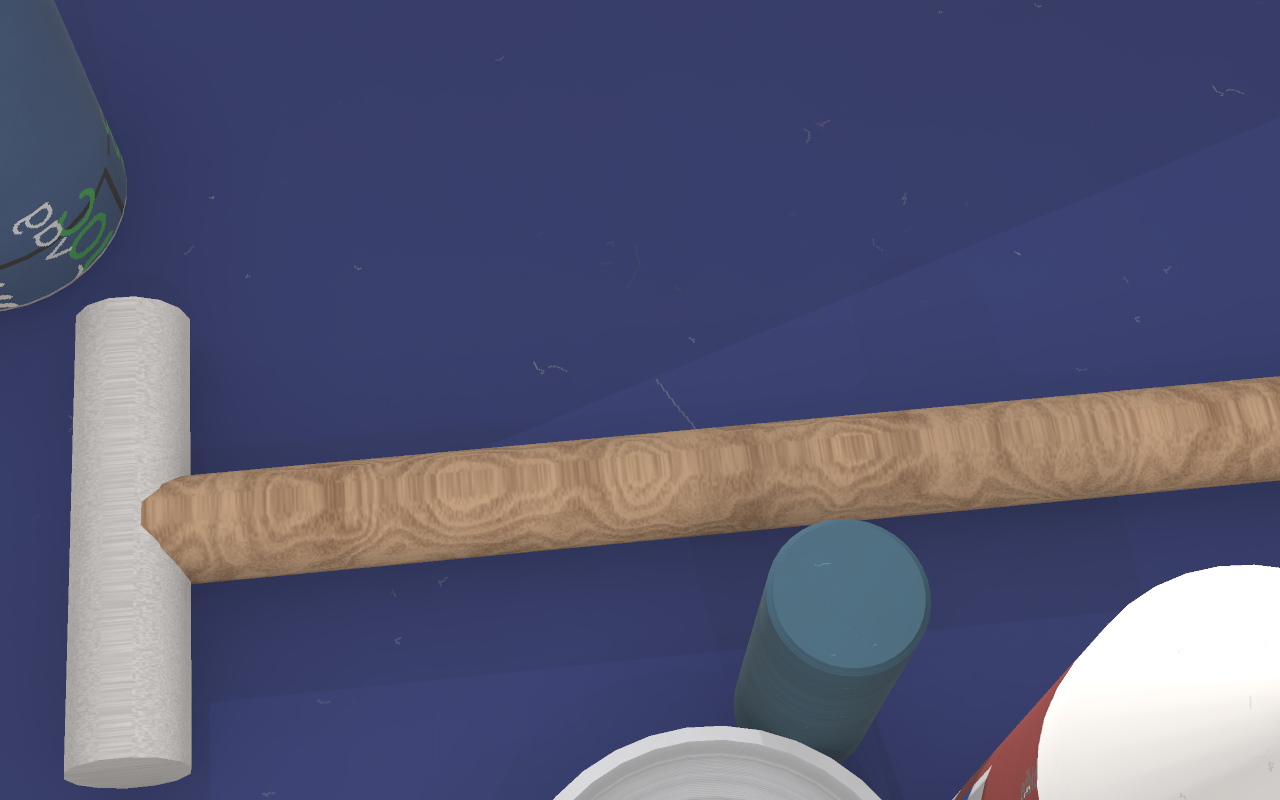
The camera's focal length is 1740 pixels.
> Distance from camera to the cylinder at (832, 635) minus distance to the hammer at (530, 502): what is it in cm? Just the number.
-7.0
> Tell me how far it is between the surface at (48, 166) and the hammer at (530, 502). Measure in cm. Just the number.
13.5
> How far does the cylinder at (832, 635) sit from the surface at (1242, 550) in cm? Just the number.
14.6
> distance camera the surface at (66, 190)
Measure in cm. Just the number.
41.2
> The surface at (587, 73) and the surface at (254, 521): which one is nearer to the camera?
surface at (254, 521)
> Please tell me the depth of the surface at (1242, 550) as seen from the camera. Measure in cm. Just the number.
42.0
